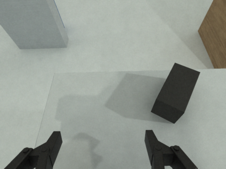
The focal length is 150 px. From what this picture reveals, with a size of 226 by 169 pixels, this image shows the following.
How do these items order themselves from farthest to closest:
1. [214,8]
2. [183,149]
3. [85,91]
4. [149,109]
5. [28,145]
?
[214,8] → [28,145] → [85,91] → [149,109] → [183,149]

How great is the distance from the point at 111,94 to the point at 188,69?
4.25 inches

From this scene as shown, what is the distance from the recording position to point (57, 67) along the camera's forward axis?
4.677ft

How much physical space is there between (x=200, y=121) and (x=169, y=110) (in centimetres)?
5.5

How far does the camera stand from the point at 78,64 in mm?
1427

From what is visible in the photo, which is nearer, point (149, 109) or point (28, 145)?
point (149, 109)

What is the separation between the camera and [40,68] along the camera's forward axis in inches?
56.22

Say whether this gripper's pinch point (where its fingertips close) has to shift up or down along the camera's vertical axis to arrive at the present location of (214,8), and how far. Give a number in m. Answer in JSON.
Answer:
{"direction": "up", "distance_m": 0.697}

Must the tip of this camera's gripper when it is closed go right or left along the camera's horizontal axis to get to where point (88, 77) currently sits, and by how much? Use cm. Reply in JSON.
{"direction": "left", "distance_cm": 2.9}

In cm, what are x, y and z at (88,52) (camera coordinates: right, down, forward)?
(-24.5, -32.2, 150.5)

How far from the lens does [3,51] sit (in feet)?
5.194

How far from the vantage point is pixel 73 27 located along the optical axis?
172.8 centimetres

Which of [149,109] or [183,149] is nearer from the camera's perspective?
[183,149]

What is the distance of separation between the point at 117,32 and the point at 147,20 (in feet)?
1.311

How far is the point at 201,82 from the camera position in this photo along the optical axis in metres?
0.224

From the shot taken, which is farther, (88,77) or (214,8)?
(214,8)

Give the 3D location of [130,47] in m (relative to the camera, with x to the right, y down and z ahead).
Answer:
(0.175, -0.372, 1.508)

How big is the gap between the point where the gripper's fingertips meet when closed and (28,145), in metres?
1.143

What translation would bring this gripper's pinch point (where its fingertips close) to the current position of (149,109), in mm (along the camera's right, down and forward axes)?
(60, -17, 56)

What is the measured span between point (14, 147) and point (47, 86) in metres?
0.508

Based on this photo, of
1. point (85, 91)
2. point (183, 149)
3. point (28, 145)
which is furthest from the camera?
point (28, 145)

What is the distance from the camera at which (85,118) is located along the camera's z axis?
0.670 ft

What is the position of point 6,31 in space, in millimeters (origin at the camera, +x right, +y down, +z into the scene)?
(-972, -490, 1383)

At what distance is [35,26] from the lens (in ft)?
4.381

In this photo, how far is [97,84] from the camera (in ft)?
0.763

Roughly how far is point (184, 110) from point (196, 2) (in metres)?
2.197

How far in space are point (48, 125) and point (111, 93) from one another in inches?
3.79
